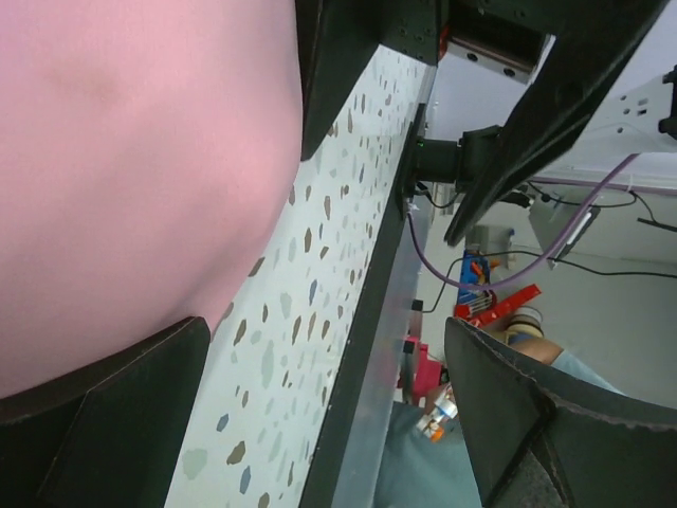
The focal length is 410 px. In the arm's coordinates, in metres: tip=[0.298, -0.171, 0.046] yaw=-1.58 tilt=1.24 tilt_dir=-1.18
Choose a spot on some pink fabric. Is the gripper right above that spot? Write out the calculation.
Pink fabric: pixel (151, 115)
Spot straight below the gripper: (221, 302)
Offset right in the image: about -0.018 m
Offset up in the image: about 0.072 m
Image right, in the arm's axes = (cos(yaw), sin(yaw)) = (cos(-1.58), sin(-1.58)) = (-0.009, -1.000)
Image up, in the arm's axes = (-sin(yaw), cos(yaw)) = (1.000, -0.009)
Move = offset right * image right + offset up * image up = -0.018 * (-0.009, -1.000) + 0.072 * (1.000, -0.009) = (0.072, 0.017) m
New position = tip + move = (0.298, -0.171) + (0.072, 0.017) = (0.370, -0.154) m
Distance to move = sqrt(0.072^2 + 0.017^2) = 0.074 m
Lined up (within 0.02 m)? 0.074 >= 0.02, so no
